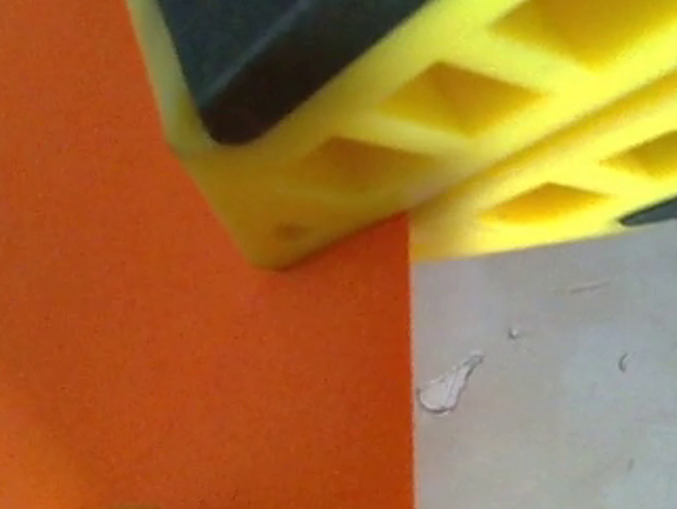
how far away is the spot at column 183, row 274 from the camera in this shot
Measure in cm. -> 9.6
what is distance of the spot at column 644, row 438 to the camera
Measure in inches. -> 5.1
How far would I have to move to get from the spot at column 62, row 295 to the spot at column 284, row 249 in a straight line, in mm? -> 46
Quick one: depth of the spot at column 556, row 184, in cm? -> 7.8
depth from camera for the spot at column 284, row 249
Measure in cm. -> 7.9
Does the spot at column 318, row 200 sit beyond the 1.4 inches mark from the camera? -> yes
